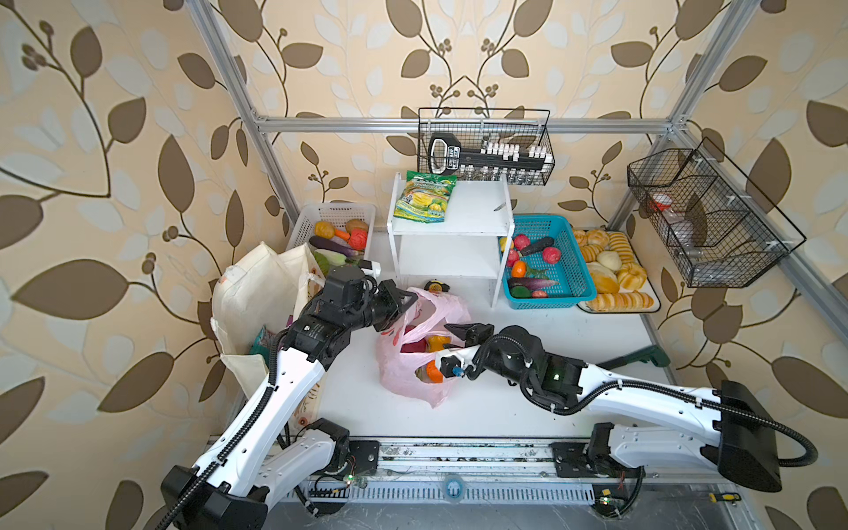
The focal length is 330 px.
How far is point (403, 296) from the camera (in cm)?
70.2
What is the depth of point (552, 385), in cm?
54.5
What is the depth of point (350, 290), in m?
0.55
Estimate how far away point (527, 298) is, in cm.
99.4
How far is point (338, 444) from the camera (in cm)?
65.0
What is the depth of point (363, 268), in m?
0.67
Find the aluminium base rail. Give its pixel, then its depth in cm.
(407, 471), 73.9 cm
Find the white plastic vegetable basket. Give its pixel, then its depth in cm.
(302, 231), 111.5 cm
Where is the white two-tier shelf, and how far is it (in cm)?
(463, 247), 96.2 cm
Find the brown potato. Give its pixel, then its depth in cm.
(322, 230), 113.9 cm
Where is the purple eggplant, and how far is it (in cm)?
(319, 242), 113.6 cm
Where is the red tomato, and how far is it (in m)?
(358, 238), 1.091 m
